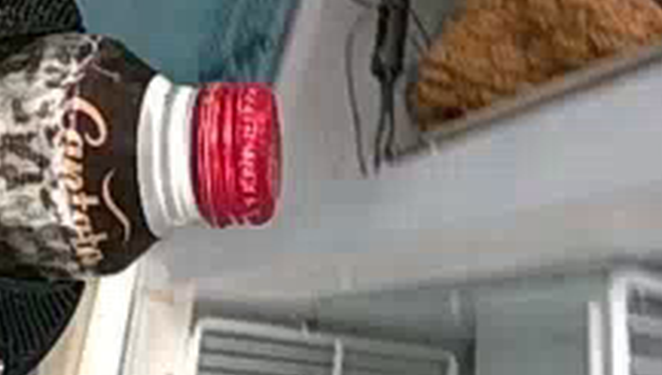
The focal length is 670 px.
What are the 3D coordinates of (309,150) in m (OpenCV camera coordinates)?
(-0.040, -0.067, 1.195)

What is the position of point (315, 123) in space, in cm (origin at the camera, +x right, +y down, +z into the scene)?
(-3.0, -11.9, 121.4)

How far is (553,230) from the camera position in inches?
10.65

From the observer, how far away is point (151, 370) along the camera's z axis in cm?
61.9

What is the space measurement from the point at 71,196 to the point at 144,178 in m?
0.015

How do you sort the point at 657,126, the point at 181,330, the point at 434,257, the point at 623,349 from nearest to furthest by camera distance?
the point at 657,126
the point at 623,349
the point at 434,257
the point at 181,330

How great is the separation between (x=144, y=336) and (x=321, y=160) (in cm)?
63.9

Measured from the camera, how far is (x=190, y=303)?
657 mm

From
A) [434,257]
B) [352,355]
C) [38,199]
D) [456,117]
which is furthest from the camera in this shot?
[456,117]

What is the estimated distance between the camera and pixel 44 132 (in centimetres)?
13.0

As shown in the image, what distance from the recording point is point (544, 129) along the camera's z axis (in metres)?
0.253

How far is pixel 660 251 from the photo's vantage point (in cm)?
27.5

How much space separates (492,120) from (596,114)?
0.867 meters

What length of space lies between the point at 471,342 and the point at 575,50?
18.69 inches

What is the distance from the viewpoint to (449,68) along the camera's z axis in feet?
3.870

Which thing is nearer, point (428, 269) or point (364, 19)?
point (428, 269)

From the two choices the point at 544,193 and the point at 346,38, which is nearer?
the point at 544,193

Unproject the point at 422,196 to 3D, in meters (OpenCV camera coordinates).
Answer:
(0.041, 0.004, 0.307)

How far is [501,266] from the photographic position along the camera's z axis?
338 millimetres

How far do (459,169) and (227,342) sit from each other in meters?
0.449

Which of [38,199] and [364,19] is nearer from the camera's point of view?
[38,199]

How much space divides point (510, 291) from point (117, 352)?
0.370 meters

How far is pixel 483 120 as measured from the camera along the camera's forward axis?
1.100 m
